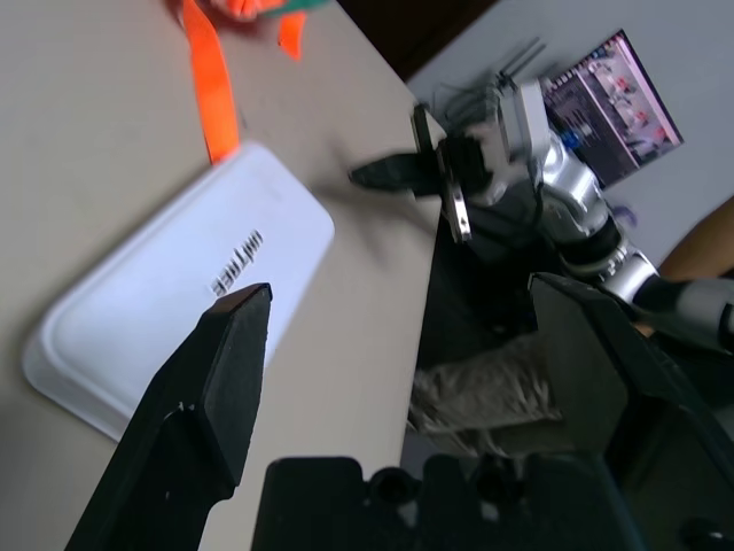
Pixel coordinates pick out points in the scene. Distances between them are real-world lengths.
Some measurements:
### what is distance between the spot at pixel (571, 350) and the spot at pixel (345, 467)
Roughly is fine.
The vector from the spot at pixel (571, 350) to the spot at pixel (345, 467) has a length of 58 millimetres.

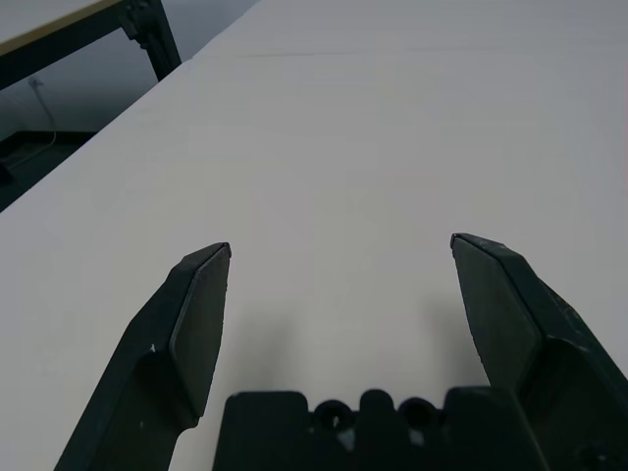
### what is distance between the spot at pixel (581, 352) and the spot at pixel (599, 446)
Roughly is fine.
The vector from the spot at pixel (581, 352) to the spot at pixel (599, 446) has a length of 15 millimetres.

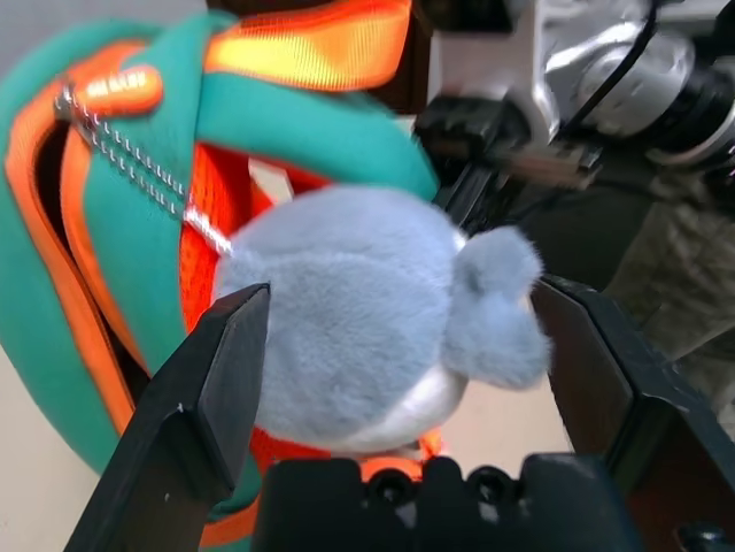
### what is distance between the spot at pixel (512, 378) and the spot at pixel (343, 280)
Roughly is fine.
The vector from the spot at pixel (512, 378) to the spot at pixel (343, 280) has a length of 46 millimetres.

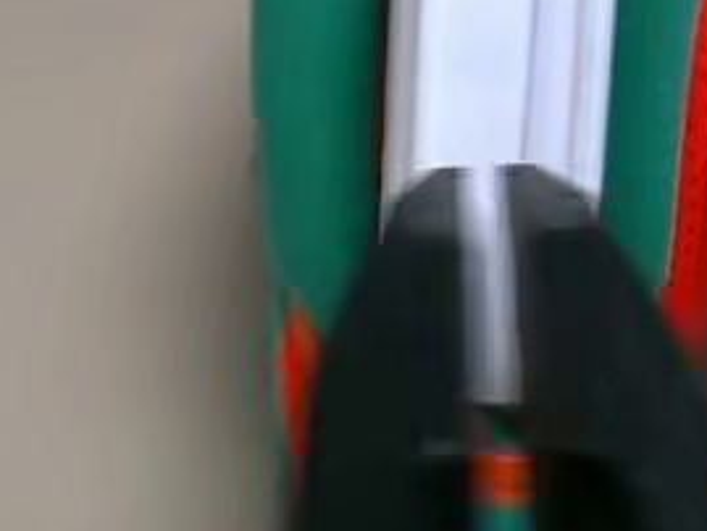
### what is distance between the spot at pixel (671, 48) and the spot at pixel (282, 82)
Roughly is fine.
The vector from the spot at pixel (671, 48) to the spot at pixel (282, 82) has a length of 63 millimetres.

